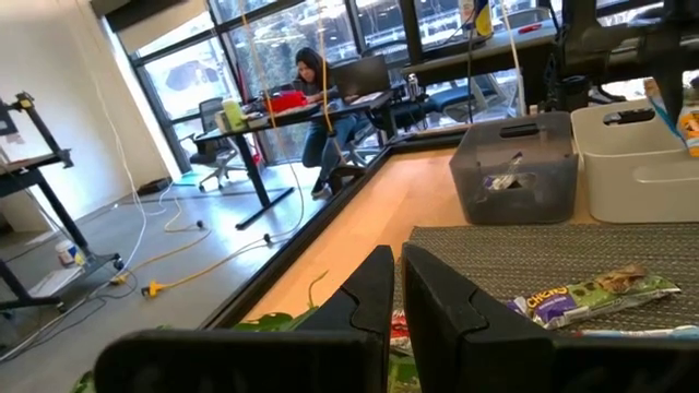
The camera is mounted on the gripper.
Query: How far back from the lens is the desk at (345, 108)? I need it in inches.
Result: ~82.2in
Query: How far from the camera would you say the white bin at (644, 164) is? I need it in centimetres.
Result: ~33.4cm
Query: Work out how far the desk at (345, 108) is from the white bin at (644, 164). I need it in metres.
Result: ~1.855m
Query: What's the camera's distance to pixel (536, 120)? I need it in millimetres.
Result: ~535mm
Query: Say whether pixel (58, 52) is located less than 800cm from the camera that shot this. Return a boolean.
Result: true
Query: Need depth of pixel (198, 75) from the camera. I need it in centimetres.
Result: ~399.6cm
